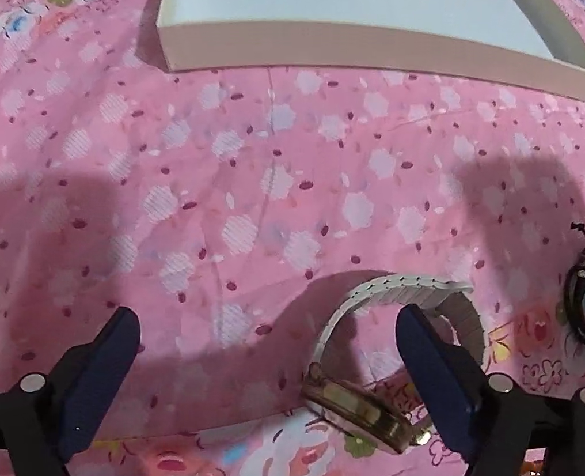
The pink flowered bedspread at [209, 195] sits 15 cm from the camera.
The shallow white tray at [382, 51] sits 17 cm from the camera.
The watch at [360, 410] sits 10 cm from the camera.
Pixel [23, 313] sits 12 cm from the camera.
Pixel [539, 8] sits 22 cm from the camera.
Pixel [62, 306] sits 13 cm from the camera.
